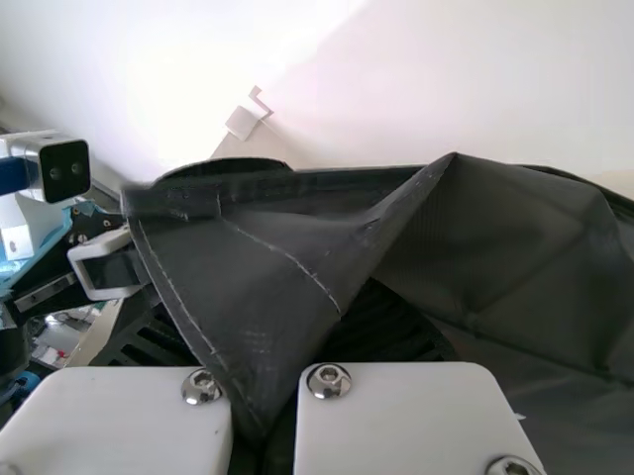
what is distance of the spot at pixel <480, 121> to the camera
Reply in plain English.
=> In camera coordinates, the spot at pixel <480, 121> has a depth of 59.4 cm.
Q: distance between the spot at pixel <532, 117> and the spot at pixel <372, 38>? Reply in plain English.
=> Straight-line distance, the spot at pixel <532, 117> to the spot at pixel <372, 38>: 25.5 cm.
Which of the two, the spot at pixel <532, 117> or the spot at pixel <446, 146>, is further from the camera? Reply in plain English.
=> Of the spot at pixel <532, 117> and the spot at pixel <446, 146>, the more remote from the camera is the spot at pixel <446, 146>.
